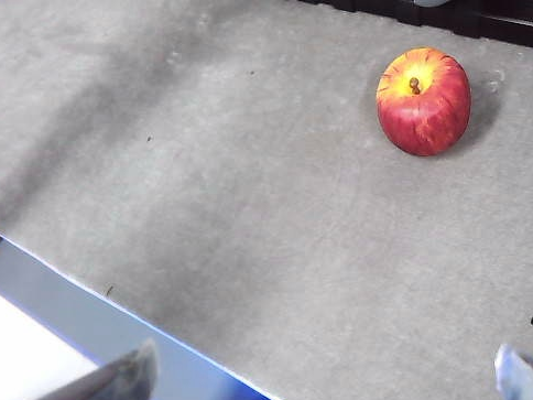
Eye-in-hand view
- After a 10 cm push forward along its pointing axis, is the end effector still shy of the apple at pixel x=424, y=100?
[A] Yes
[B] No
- [A] Yes
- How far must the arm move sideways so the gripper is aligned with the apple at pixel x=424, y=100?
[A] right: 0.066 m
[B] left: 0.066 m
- [A] right: 0.066 m
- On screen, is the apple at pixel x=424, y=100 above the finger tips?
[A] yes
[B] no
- [A] yes
